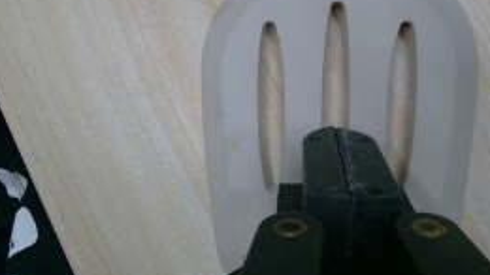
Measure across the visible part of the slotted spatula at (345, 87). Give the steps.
True size: about 7.7 cm
Edge pixels: (204, 93), (475, 83)
Size in pixels = sqrt((475 - 204)^2 + (93 - 83)^2) = 271 px
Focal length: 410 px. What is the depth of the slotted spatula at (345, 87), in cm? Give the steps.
Distance = focal length * true size / size in pixels = 410 * 7.7 / 271 = 11.6 cm
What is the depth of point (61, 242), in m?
0.118
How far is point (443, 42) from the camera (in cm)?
11.6
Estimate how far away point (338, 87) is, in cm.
11.7
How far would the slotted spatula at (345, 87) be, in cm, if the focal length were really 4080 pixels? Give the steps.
Distance = focal length * true size / size in pixels = 4080 * 7.7 / 271 = 115.9 cm
